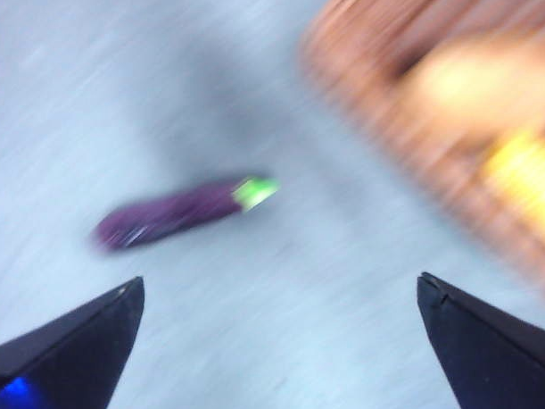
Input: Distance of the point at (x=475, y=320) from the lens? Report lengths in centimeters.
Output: 9.6 cm
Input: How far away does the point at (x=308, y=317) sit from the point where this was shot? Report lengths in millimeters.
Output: 378 mm
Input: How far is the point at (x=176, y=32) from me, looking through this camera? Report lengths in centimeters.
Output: 46.4 cm
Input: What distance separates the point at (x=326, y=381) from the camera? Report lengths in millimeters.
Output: 364 mm
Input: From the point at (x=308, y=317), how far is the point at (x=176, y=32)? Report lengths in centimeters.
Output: 34.3 cm
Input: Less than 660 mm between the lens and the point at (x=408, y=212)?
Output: yes
